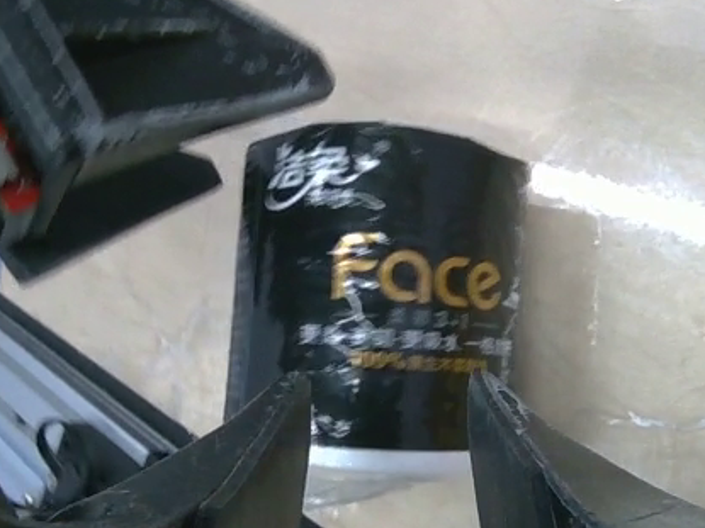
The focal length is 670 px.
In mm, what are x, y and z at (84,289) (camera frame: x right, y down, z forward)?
(-172, 17, 438)

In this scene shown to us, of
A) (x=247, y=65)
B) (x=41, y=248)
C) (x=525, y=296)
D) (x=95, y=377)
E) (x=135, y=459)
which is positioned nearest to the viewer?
(x=247, y=65)

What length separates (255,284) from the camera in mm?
210

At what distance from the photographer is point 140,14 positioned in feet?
0.501

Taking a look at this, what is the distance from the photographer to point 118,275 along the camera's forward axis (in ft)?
1.374

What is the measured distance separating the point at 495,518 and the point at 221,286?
0.905 ft

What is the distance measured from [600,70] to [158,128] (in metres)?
0.184

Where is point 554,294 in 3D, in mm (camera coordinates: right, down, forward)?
(78, 12, 253)

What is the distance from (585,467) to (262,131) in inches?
11.90

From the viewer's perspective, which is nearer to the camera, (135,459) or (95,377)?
(135,459)

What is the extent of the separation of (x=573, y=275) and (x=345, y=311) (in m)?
0.105

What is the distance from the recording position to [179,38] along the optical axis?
0.521 ft

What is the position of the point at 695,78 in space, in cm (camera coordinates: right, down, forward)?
(12.3, -6.7, 23.6)

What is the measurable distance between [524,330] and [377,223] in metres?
0.095

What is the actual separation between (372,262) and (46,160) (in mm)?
89

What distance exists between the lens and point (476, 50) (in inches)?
11.53

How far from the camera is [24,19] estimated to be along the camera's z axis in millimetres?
128

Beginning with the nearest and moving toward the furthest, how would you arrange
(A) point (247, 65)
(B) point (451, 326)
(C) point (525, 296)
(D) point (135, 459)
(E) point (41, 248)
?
1. (A) point (247, 65)
2. (B) point (451, 326)
3. (E) point (41, 248)
4. (C) point (525, 296)
5. (D) point (135, 459)

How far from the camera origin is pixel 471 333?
19.8cm

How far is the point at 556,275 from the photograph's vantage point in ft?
0.834

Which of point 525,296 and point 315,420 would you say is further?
point 525,296

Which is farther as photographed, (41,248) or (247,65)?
(41,248)

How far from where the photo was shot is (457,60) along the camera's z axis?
298 mm
